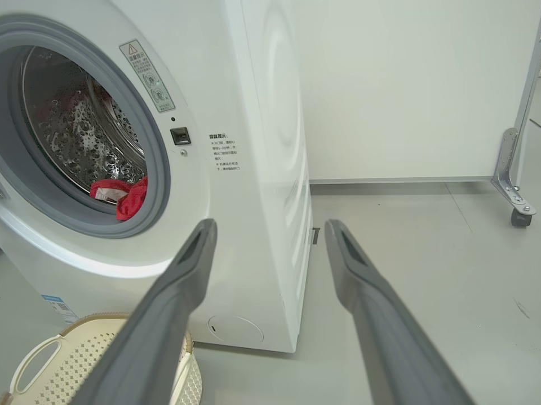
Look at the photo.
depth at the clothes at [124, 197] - 49.3 centimetres
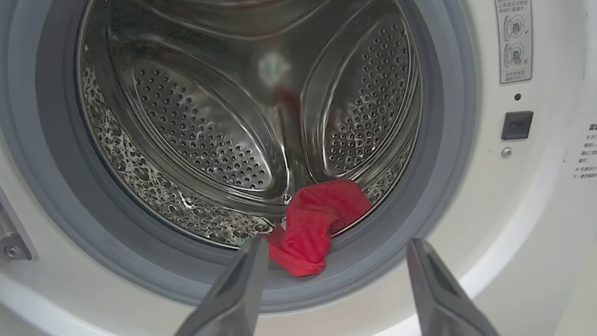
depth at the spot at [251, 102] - 58.5 centimetres
